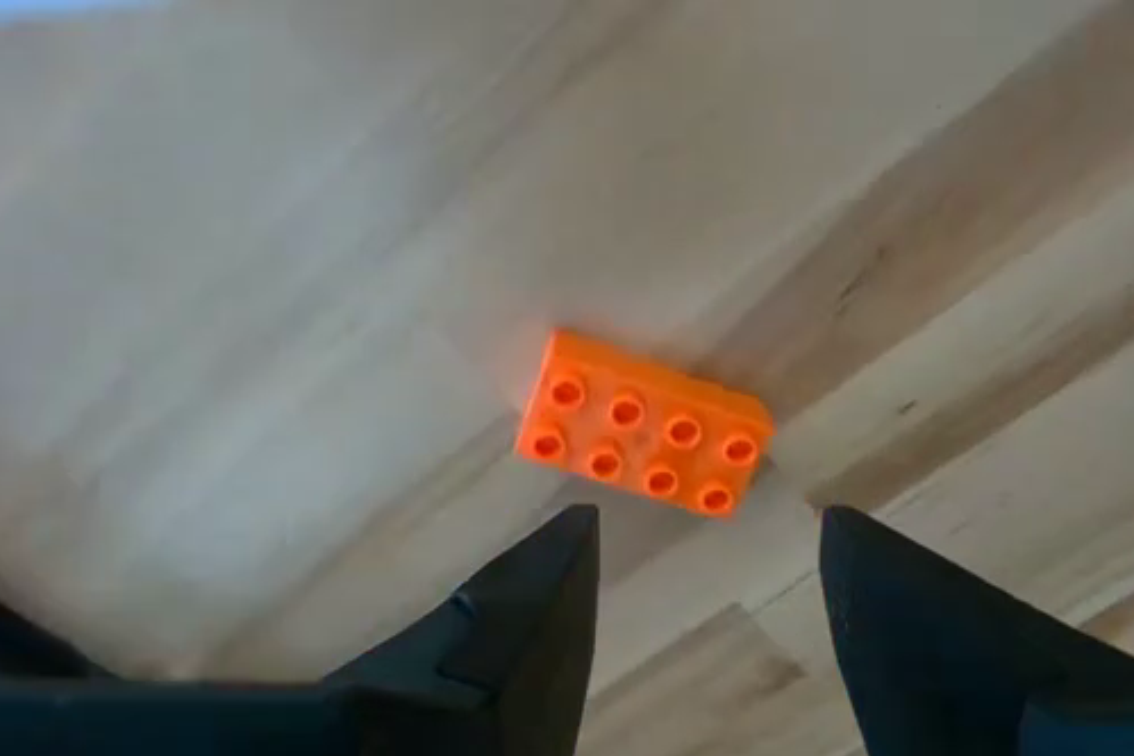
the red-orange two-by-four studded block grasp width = 3 cm
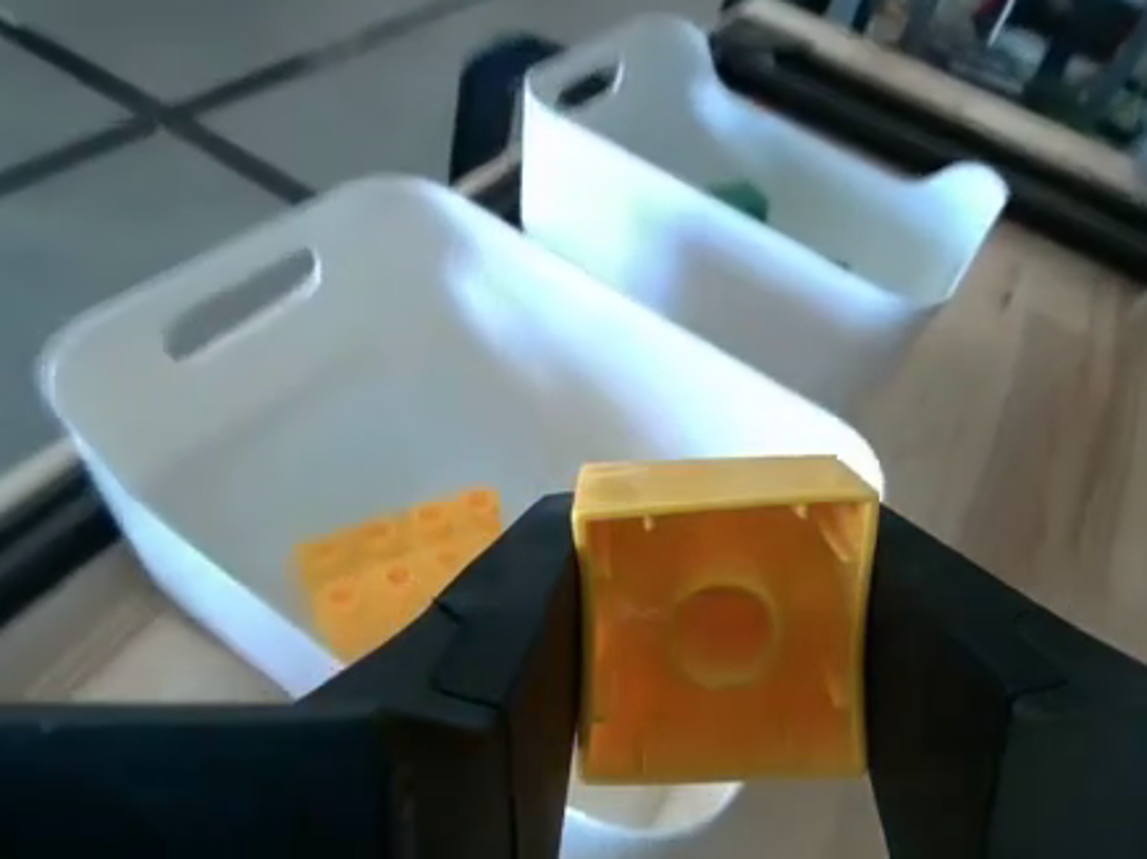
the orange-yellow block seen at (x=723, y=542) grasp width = 3 cm
